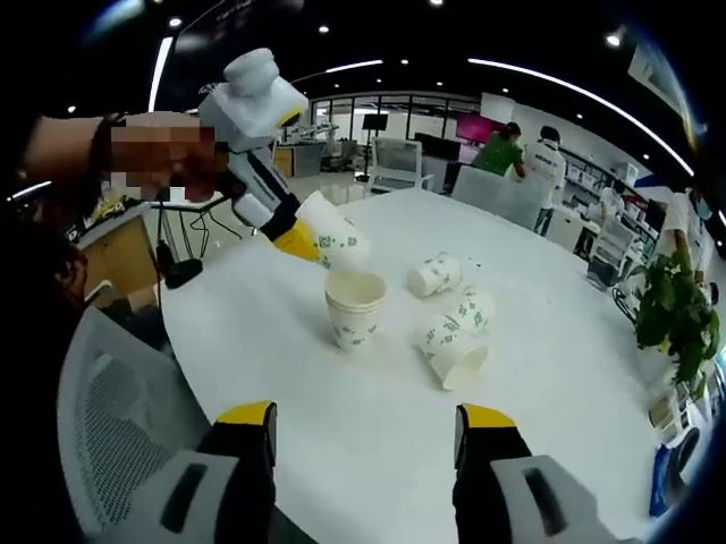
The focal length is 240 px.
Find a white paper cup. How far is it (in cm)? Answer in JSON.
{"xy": [344, 248], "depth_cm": 23.6}
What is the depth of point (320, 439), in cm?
21.7
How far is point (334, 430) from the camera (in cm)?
22.7
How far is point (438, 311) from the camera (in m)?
0.397
